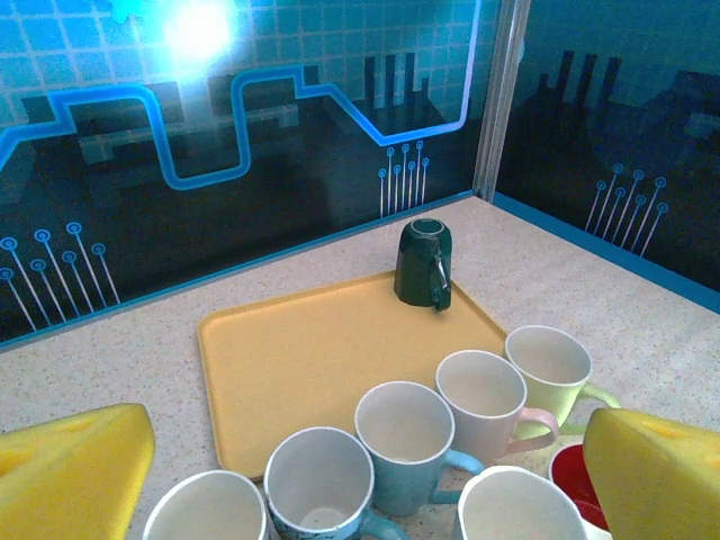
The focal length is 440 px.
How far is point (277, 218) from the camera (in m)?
0.76
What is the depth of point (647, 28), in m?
0.67
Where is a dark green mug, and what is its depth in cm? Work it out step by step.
Position in the image: (425, 239)
Edge pixels: (422, 305), (424, 218)
Apparent span = sqrt((424 - 422)**2 + (305 - 218)**2) = 87 px
True span ~ 12.5 cm
Distance = focal length * true span / apparent span = 440 * 12.5 / 87 = 63.2 cm
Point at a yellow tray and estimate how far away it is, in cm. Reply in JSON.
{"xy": [290, 362], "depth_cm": 54.9}
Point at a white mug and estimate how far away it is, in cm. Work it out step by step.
Position in the image: (509, 503)
Edge pixels: (459, 502), (572, 502)
Apparent span = 572 - 459 = 113 px
True span ~ 7.8 cm
Distance = focal length * true span / apparent span = 440 * 7.8 / 113 = 30.4 cm
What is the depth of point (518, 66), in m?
0.86
